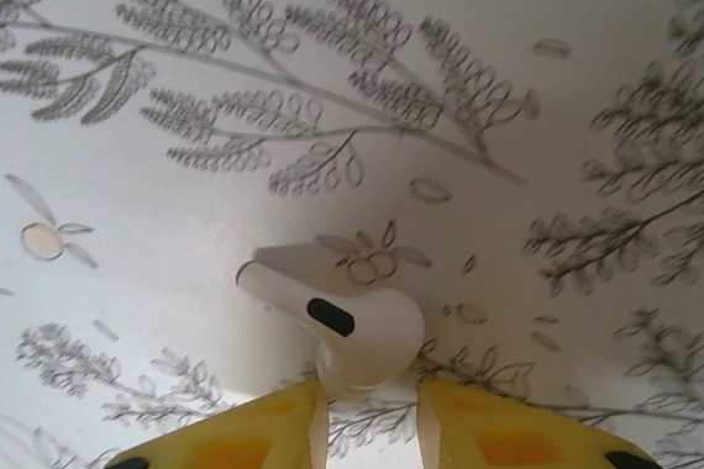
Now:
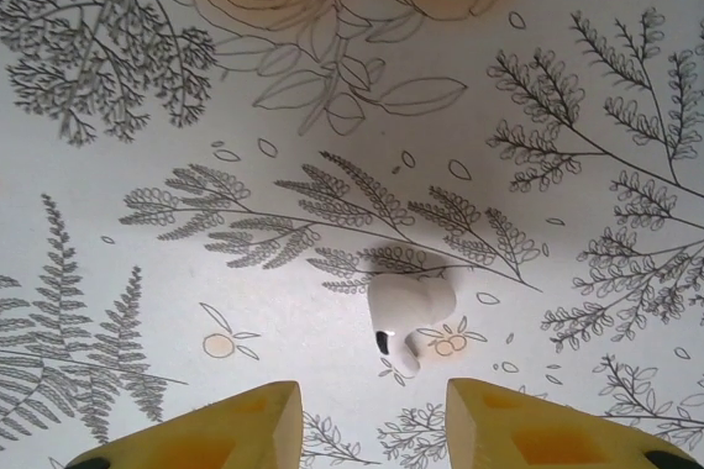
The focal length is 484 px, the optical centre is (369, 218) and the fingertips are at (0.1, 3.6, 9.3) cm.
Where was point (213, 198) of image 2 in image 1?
out of view
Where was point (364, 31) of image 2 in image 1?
out of view
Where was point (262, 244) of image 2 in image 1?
[75, 83]
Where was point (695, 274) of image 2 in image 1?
out of view
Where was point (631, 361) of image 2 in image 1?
[690, 322]
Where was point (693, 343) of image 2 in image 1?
out of view
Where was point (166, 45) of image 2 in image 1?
out of view
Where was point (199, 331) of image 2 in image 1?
[13, 218]
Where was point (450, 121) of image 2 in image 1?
out of view
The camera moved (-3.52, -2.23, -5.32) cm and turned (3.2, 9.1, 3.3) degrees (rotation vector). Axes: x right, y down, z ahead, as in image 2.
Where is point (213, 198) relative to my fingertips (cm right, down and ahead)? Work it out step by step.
Same point in image 1: out of view, so can't triangulate
Depth by eye ≈ 12.2 cm
Right of the camera = (x − centre x) × depth / focal length = (213 − 369) × 12.2 / 484 = -3.9 cm
Down from the camera = (y − centre y) × depth / focal length = (198 − 218) × 12.2 / 484 = -0.5 cm
Offset = (right, down, depth) − fingertips = (-3.9, -0.5, 12.2) − (0.1, 3.6, 9.3) = (-4.0, -4.1, 2.9) cm
Between the fingers? no
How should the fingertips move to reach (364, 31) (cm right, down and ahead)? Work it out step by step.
Same point in image 1: out of view, so can't triangulate
Depth by eye ≈ 11.1 cm
Right of the camera = (x − centre x) × depth / focal length = (364 − 369) × 11.1 / 484 = -0.1 cm
Down from the camera = (y − centre y) × depth / focal length = (31 − 218) × 11.1 / 484 = -4.3 cm
Offset = (right, down, depth) − fingertips = (-0.1, -4.3, 11.1) − (0.1, 3.6, 9.3) = (-0.2, -7.9, 1.8) cm
Between the fingers? no
